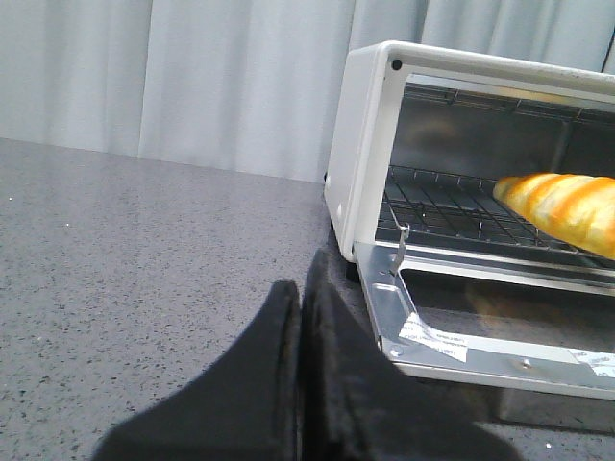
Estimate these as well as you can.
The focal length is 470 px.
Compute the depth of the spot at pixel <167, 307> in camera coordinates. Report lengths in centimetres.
33.3
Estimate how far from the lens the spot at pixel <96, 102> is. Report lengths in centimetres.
74.0
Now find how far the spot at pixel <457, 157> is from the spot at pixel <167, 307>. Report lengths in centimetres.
43.8
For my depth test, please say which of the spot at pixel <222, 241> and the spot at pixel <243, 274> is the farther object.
spot at pixel <222, 241>
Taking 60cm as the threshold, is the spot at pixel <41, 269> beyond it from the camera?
nope
